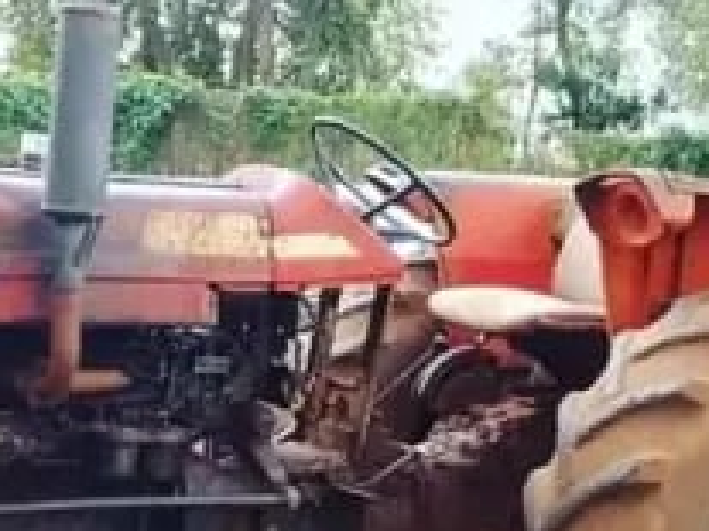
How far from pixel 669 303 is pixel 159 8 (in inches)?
761

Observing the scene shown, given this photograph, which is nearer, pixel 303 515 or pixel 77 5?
pixel 77 5

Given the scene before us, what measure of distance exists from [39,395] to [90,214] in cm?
38

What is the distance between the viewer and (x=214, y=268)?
3283 mm

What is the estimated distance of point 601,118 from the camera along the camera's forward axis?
22.0m

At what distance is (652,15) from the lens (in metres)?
23.5

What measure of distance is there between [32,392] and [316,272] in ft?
1.78

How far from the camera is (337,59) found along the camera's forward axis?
22870 millimetres

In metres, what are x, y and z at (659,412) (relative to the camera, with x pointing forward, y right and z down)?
(3.22, 0.54, 0.26)

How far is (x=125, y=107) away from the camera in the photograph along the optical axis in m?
14.6

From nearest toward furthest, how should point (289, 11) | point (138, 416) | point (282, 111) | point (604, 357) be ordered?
point (138, 416), point (604, 357), point (282, 111), point (289, 11)

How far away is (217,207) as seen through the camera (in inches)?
130

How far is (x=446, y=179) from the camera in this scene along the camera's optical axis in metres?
4.42

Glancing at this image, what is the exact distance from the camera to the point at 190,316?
3282 millimetres

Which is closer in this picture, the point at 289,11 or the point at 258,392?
the point at 258,392

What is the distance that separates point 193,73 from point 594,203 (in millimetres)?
19310

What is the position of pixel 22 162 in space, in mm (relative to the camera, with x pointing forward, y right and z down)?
(3877, -668, -209)

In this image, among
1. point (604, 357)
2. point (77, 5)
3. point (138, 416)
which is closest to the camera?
point (77, 5)

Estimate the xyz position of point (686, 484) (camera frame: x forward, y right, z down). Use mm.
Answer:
(3163, 574, 381)

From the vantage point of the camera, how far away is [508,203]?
4.47 meters

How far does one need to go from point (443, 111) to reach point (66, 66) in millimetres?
13878

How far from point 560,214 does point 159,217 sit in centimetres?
150
